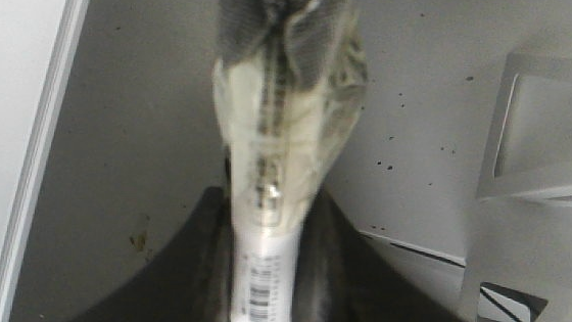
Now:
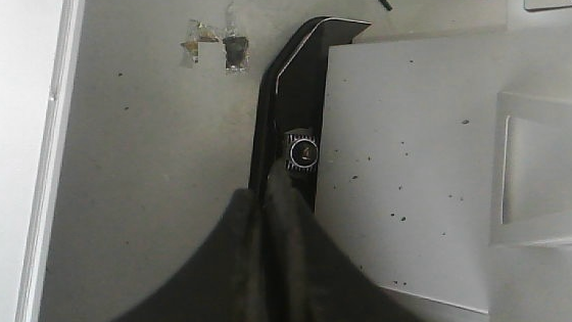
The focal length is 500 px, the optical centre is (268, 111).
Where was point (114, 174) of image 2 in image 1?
[99, 93]
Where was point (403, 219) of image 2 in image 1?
[390, 168]
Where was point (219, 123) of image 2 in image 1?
[211, 58]
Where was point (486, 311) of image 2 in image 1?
[463, 259]
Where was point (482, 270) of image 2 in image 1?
[465, 220]
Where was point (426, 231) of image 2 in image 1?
[412, 181]
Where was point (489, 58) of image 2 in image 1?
[505, 17]
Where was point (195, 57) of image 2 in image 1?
out of view
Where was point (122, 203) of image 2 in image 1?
[103, 124]
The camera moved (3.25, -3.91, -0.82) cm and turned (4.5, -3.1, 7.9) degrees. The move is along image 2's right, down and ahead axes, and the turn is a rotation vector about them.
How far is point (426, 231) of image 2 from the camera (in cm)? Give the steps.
In image 1: (412, 181)
Lens distortion: small
Corrected for the turn = (412, 181) rotated by (-4.5, 3.1, -7.9) degrees = (455, 200)
Disparity in y = 200 - 231 = -31 px
Pixels from centre = 200 - 111 = 89 px
Depth = (focal length * move down - pixels from centre * move ahead) / disparity = (500 * (-3.91) - 89 * (-0.82)) / (-31) = (-1955 - (-72.98)) / (-31) = -1882.02 / (-31) = 60.7 cm
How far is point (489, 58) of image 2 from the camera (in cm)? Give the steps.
In image 1: (505, 17)
Lens distortion: small
Corrected for the turn = (505, 17) rotated by (-4.5, 3.1, -7.9) degrees = (522, 21)
Disparity in y = 21 - 58 = -37 px
Pixels from centre = 21 - 111 = -90 px
Depth = (focal length * move down - pixels from centre * move ahead) / disparity = (500 * (-3.91) - (-90) * (-0.82)) / (-37) = (-1955 - 73.8) / (-37) = -2028.8 / (-37) = 54.8 cm
